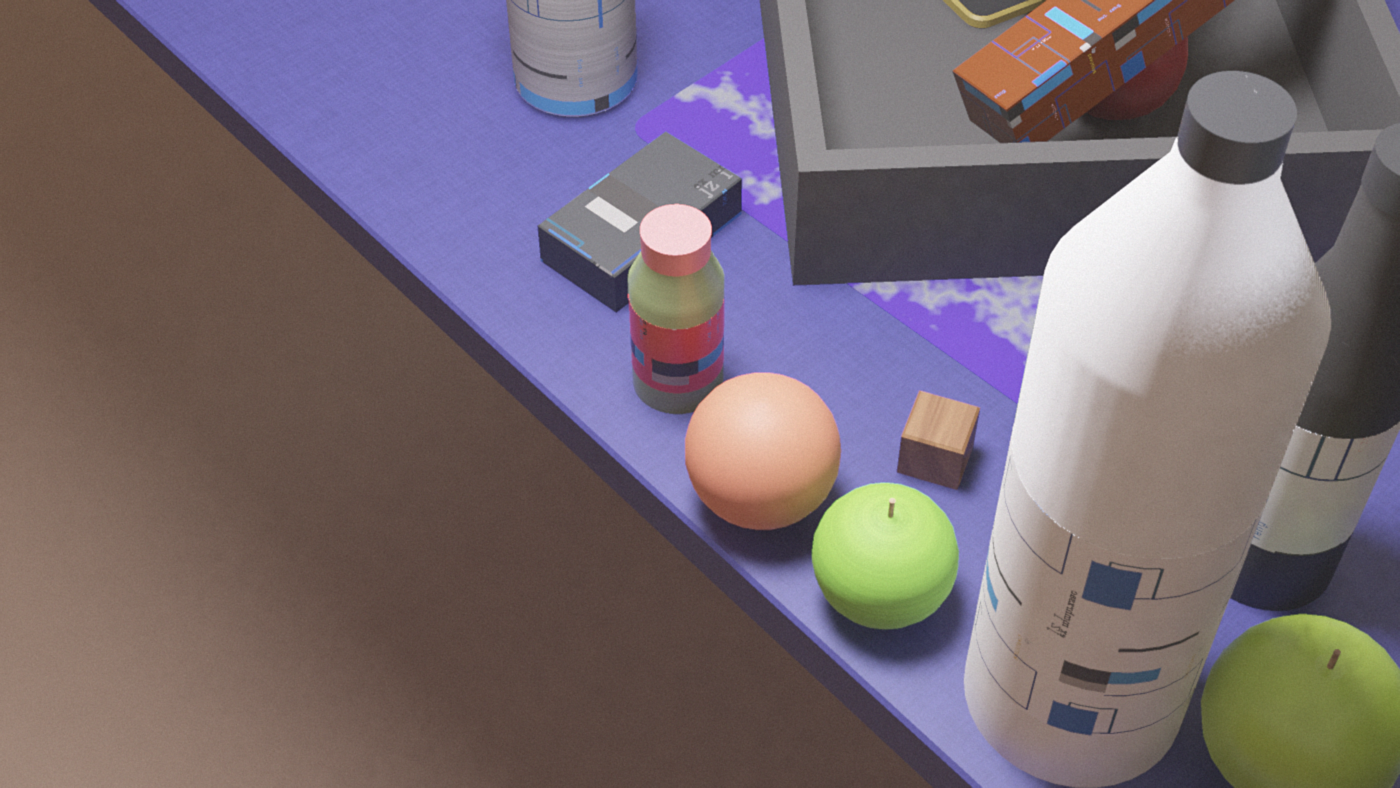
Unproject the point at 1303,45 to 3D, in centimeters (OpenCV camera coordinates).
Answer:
(32.3, -18.6, 100.1)

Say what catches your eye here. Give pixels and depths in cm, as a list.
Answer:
- bottle (676,311): 80.1 cm
- ball (762,451): 76.3 cm

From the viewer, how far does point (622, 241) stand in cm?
88.8

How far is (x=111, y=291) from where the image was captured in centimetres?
201.4

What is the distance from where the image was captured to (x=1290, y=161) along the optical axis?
858 mm

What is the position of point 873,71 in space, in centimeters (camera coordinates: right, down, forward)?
(9.3, -17.3, 100.1)

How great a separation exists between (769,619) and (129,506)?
1.184m

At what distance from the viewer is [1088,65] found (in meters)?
0.875

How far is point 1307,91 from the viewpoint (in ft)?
3.250

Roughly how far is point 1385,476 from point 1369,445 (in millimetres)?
141

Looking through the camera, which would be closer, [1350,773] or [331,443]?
[1350,773]

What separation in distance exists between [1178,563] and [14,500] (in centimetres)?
147.4

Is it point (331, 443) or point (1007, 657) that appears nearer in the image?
point (1007, 657)

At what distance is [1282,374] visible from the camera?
0.555 meters

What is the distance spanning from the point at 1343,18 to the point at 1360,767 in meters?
0.430

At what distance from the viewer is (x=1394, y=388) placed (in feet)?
2.222

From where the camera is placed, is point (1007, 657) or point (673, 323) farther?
point (673, 323)

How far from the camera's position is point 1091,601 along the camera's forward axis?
25.12 inches
